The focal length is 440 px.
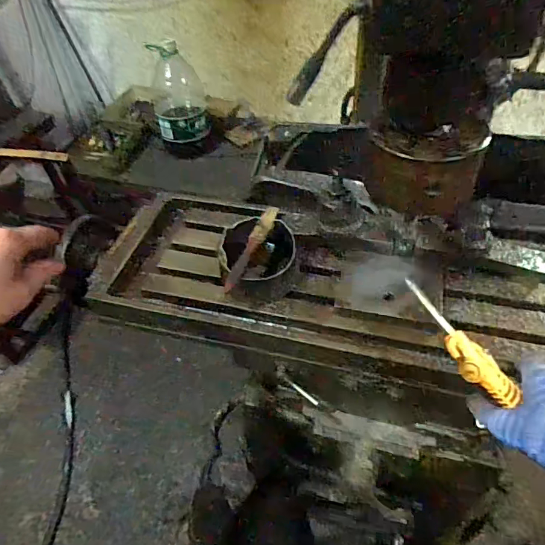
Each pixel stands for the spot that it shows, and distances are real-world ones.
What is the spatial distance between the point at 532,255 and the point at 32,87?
81.24 inches

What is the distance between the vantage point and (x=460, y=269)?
58.1 cm

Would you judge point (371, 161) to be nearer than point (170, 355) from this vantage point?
Yes

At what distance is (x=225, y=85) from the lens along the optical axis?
1900mm

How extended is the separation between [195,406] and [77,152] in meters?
1.330

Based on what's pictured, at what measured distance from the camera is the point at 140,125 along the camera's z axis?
1.768 meters

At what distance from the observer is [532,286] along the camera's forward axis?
1.885ft

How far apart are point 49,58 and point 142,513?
1.960m

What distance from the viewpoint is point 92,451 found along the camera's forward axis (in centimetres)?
56.4

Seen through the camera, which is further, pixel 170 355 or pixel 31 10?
pixel 31 10

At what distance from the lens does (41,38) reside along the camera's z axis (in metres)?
1.865

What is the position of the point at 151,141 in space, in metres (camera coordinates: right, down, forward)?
(-0.494, -0.534, 1.818)

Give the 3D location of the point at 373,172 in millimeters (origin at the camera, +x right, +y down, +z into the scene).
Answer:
(132, -131, 579)

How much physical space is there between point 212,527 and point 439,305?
45.3 centimetres

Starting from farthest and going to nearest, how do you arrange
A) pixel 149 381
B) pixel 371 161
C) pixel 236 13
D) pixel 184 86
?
pixel 236 13, pixel 184 86, pixel 149 381, pixel 371 161

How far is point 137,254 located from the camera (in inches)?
27.24

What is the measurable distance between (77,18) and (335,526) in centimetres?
209.2

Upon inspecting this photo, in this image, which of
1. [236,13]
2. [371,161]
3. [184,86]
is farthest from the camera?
[236,13]

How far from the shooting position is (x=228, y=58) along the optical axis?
1828 mm

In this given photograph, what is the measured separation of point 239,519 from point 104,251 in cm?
45.4

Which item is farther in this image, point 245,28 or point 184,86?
point 245,28

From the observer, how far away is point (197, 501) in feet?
2.126

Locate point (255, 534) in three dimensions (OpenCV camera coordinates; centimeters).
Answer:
(-2.5, 39.0, 65.3)
